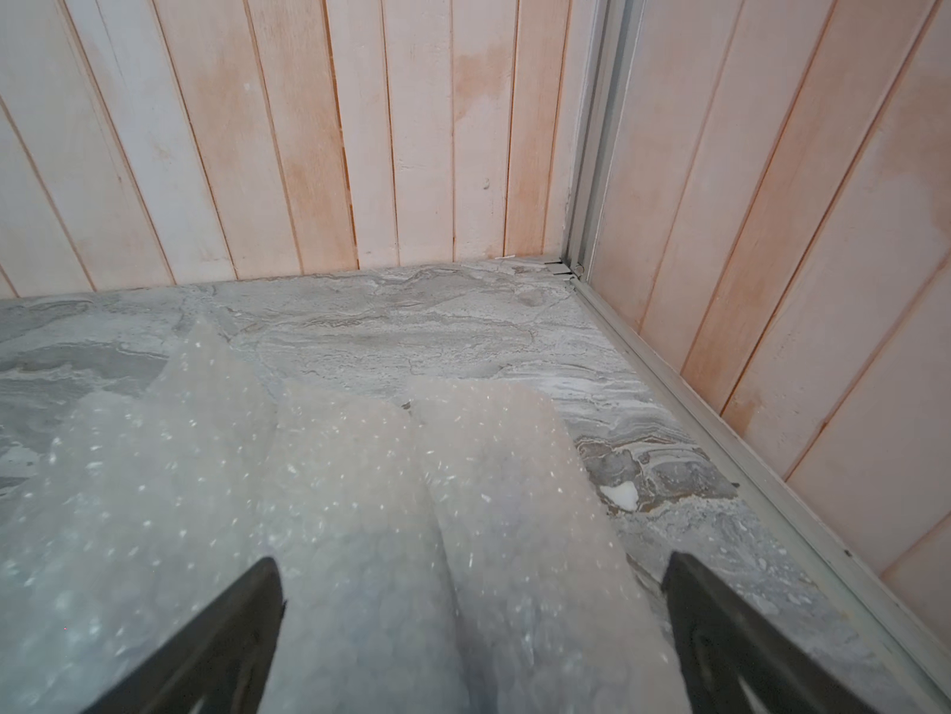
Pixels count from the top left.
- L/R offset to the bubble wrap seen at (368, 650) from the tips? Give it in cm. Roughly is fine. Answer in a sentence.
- The left-right offset of the bubble wrap seen at (368, 650) with respect to the end effector is 3 cm left.
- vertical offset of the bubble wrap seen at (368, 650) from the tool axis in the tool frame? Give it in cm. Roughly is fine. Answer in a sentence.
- Looking through the wrist camera, the vertical separation between the gripper's forward line and the bubble wrap seen at (368, 650) is 4 cm down.
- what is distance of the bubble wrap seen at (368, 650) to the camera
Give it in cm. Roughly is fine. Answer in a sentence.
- The bubble wrap seen at (368, 650) sits 12 cm from the camera.
